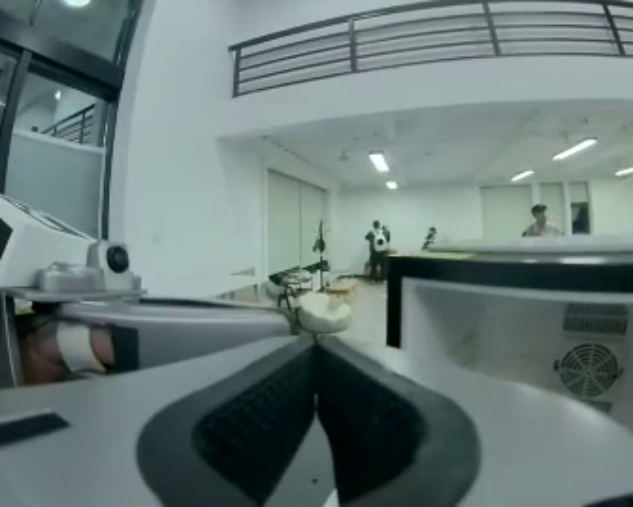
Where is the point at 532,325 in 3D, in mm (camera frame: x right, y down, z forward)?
(320, 121, 369)

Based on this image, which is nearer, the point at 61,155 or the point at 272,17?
the point at 61,155

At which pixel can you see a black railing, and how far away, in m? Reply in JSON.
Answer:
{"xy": [471, 25], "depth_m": 2.220}

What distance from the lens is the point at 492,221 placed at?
6.445 m

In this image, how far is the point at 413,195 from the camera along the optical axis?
7052 mm

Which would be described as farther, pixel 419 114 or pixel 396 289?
pixel 419 114

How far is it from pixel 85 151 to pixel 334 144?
3.518 metres

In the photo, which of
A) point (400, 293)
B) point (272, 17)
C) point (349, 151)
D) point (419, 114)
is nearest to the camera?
point (400, 293)

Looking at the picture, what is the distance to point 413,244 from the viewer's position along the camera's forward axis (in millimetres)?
7253

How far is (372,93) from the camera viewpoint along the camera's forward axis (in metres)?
2.507

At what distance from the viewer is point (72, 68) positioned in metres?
1.593

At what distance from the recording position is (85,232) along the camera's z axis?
209.6cm

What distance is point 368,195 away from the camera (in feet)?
24.515

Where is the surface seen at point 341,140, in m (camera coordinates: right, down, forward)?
(0.407, -1.790, 4.229)

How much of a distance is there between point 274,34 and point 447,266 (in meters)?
3.930

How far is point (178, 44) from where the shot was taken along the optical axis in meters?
2.350

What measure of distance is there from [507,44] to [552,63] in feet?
1.842

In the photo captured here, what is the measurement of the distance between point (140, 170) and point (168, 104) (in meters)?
0.783
